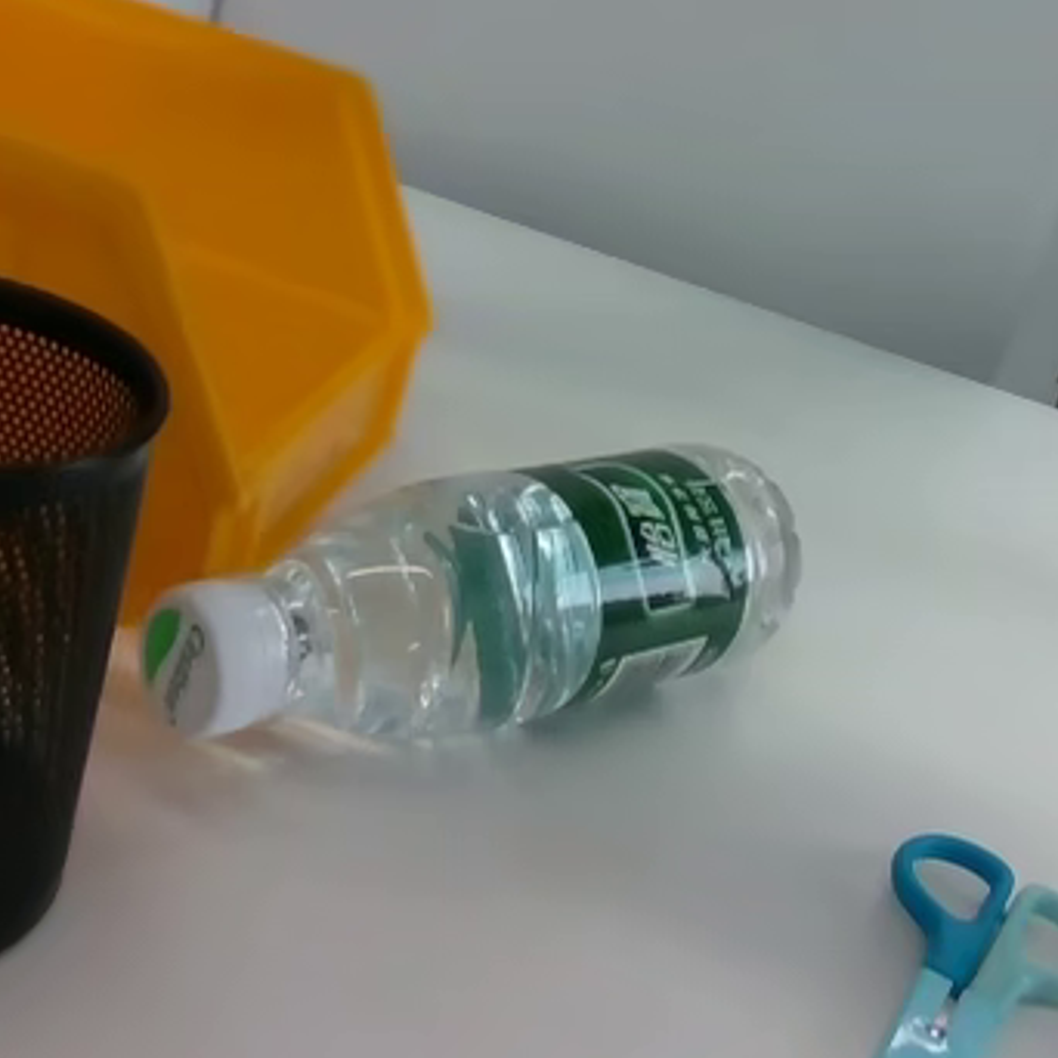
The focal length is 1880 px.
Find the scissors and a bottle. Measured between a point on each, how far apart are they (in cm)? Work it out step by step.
Scissors: pixel (976, 976), depth ≈ 40.7 cm
Bottle: pixel (481, 598), depth ≈ 41.8 cm
Gap in the image plane ≈ 13.3 cm
Depth gap = 41.8 - 40.7 = 1.1 cm
Straight-line distance = sqrt(gap in the image plane^2 + depth gap^2) = sqrt(13.3^2 + 1.1^2) = 13.3 cm
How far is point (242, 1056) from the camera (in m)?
0.337
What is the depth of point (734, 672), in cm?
51.7
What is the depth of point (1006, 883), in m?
0.440
